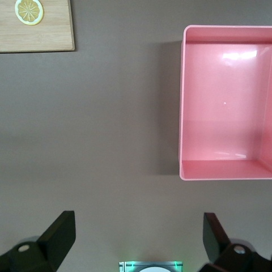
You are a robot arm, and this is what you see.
- measured depth of point column 79, row 201: 62.7 centimeters
- far object point column 78, row 11 vs point column 271, row 212: point column 271, row 212
- distance camera to the bin at column 182, row 102: 44.5 centimeters
